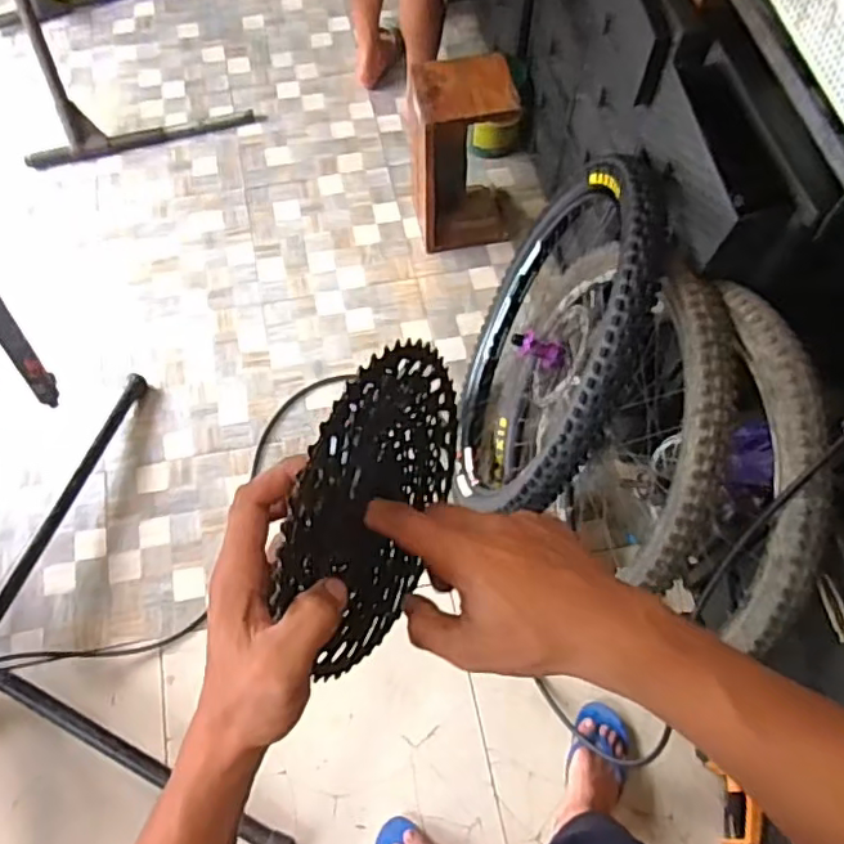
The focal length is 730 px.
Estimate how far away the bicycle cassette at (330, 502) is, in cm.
42.4
